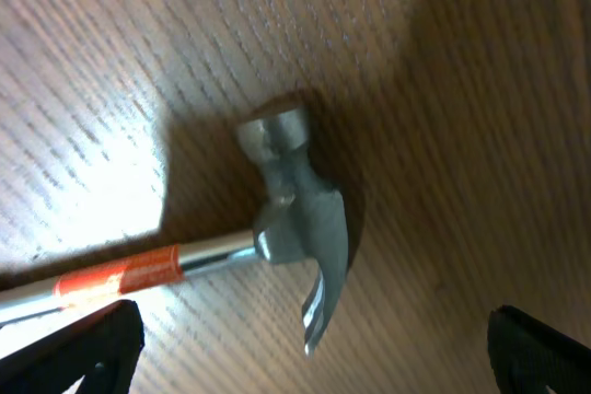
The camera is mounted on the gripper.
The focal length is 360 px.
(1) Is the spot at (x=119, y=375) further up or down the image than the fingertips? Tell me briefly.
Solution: In the image, the spot at (x=119, y=375) appears further down.
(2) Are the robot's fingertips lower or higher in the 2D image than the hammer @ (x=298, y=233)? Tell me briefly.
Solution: In the 2D image, the robot's fingertips appear lower than the hammer @ (x=298, y=233).
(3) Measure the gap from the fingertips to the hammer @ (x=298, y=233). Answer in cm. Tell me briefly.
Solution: My estimate: 2.7 cm.
